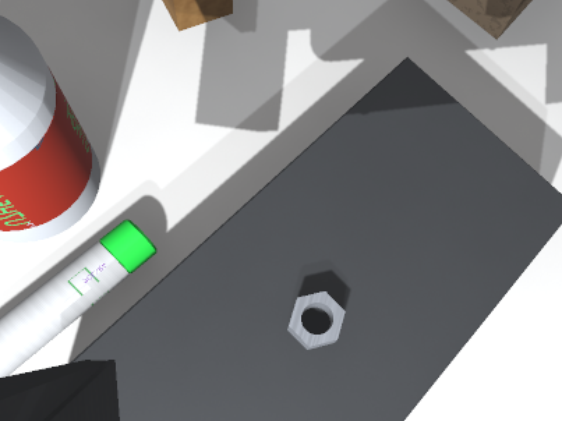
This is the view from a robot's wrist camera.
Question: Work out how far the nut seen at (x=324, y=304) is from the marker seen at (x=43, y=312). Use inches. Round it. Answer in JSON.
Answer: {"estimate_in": 4}

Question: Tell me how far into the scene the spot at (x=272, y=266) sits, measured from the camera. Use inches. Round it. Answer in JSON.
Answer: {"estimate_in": 9}

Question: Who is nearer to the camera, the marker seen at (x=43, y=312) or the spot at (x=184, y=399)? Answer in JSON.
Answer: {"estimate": "spot at (x=184, y=399)"}

